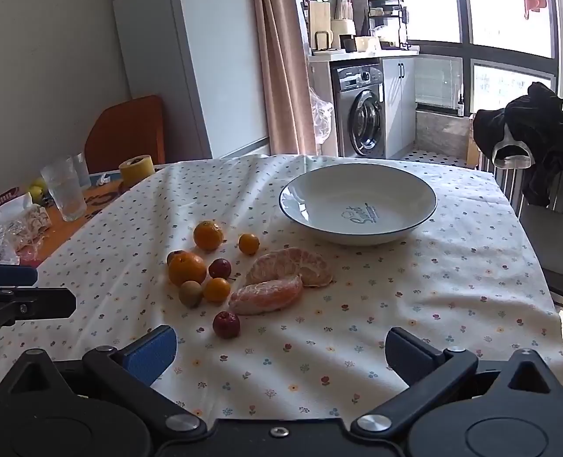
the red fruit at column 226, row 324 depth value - 11 inches
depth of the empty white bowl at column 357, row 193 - 19 inches
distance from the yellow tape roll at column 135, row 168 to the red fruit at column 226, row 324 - 21 inches
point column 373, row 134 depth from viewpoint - 81 inches
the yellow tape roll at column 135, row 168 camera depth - 26 inches
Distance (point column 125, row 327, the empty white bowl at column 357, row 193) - 14 inches
